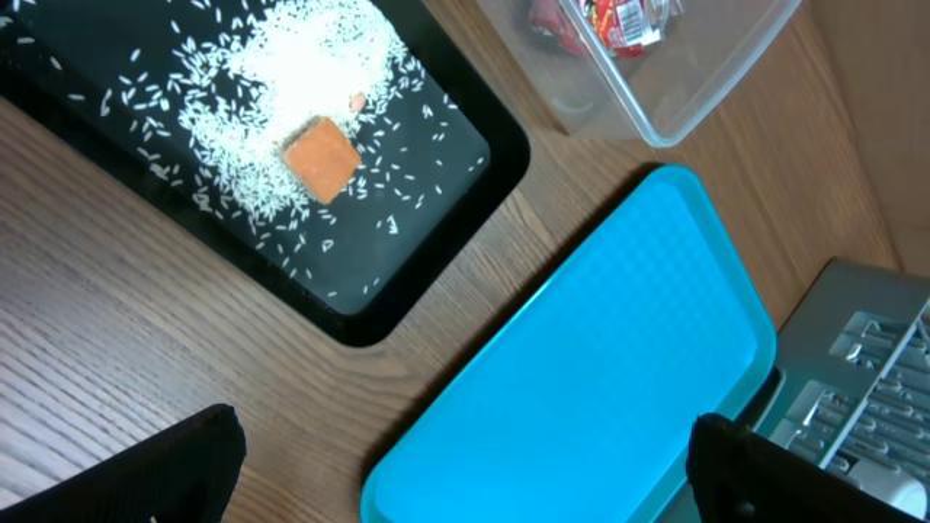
Centering the tool tip on the black tray at (366, 282) calls for a sideways translation of 0.070 m to the left.
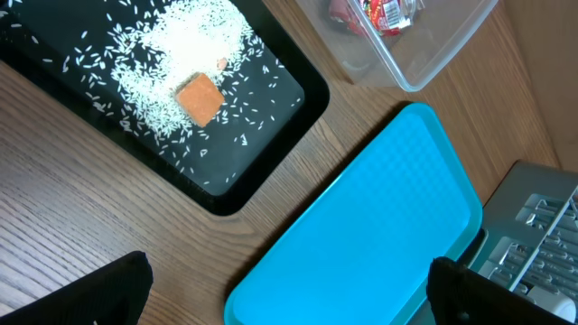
Centering the tool tip on the teal tray at (394, 217) calls for a sideways translation of 0.161 m to the right.
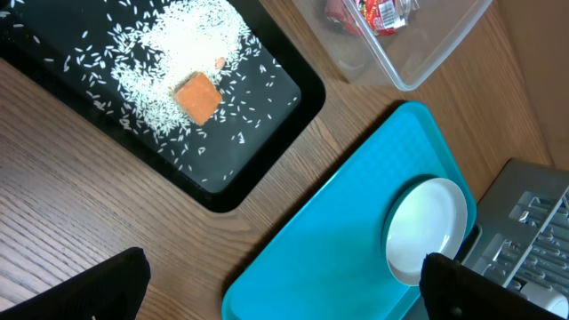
Centering the tool tip on the black tray at (236, 163) calls for a sideways translation of 0.057 m to the left.
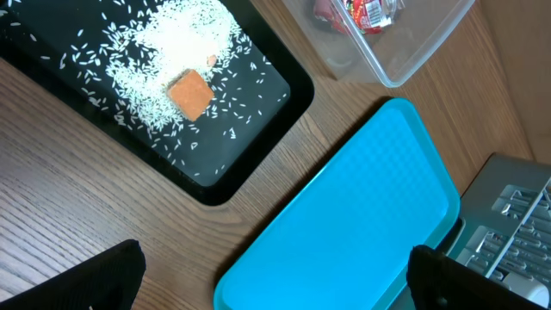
Centering the tool tip on the teal tray at (375, 207) calls for a sideways translation of 0.161 m to the right.
